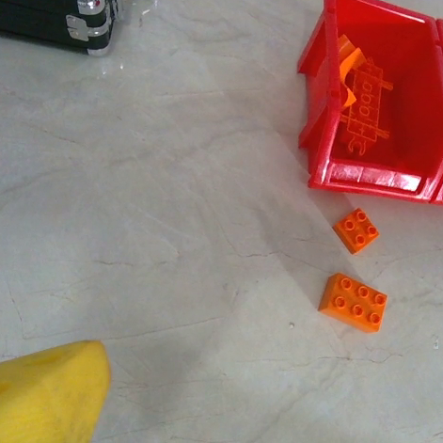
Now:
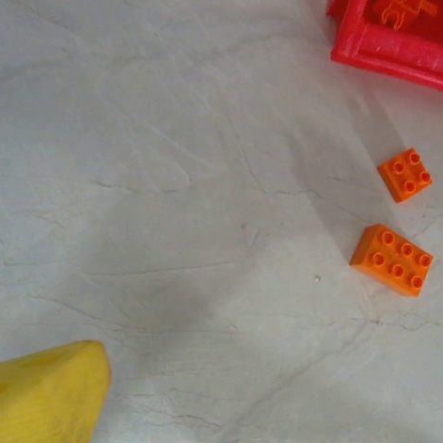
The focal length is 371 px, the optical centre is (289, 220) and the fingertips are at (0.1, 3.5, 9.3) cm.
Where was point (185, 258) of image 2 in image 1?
[177, 318]
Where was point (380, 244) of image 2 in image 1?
[341, 289]
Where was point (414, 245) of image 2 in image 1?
[369, 288]
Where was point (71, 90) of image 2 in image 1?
[76, 189]
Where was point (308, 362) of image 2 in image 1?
[292, 400]
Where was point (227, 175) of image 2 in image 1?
[208, 245]
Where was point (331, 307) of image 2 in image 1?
[306, 349]
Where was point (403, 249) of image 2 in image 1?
[360, 292]
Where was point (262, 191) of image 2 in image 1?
[238, 255]
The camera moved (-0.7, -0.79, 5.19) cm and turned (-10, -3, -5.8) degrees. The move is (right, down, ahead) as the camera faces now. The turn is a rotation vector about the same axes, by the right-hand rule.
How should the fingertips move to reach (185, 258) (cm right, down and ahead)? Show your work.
In image 1: (177, 318)
Lens distortion: small
With the camera's turn undone = (177, 318) rotated by (10, 3, 5.8) degrees = (195, 240)
Parallax in y = 240 - 258 = -18 px
Pixels from centre = 240 - 220 = 20 px
Depth = (focal length × move down - pixels from centre × move ahead) / parallax = (371 × (-0.79) - 20 × 5.19) / (-18) = (-293.09 - 103.8) / (-18) = -396.89 / (-18) = 22.0 cm
Right of the camera = (x - centre x) × depth / focal length = (185 - 289) × 22.0 / 371 = -6.2 cm
Down from the camera = (y - centre y) × depth / focal length = (258 - 220) × 22.0 / 371 = 2.3 cm
Offset = (right, down, depth) - fingertips = (-6.2, 2.3, 22.0) - (0.1, 3.5, 9.3) = (-6.3, -1.2, 12.7) cm
Between the fingers? no
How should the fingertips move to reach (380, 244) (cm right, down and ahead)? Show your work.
In image 1: (341, 289)
Lens distortion: small
With the camera's turn undone = (341, 289) rotated by (10, 3, 5.8) degrees = (356, 230)
Parallax in x = 356 - 380 = -24 px
Pixels from centre = 356 - 289 = 67 px
Depth = (focal length × move right - pixels from centre × move ahead) / parallax = (371 × (-0.7) - 67 × 5.19) / (-24) = (-259.7 - 347.73) / (-24) = -607.43 / (-24) = 25.3 cm
Right of the camera = (x - centre x) × depth / focal length = (380 - 289) × 25.3 / 371 = 6.2 cm
Down from the camera = (y - centre y) × depth / focal length = (244 - 220) × 25.3 / 371 = 1.6 cm
Offset = (right, down, depth) - fingertips = (6.2, 1.6, 25.3) - (0.1, 3.5, 9.3) = (6.1, -1.9, 16.0) cm
Between the fingers? no
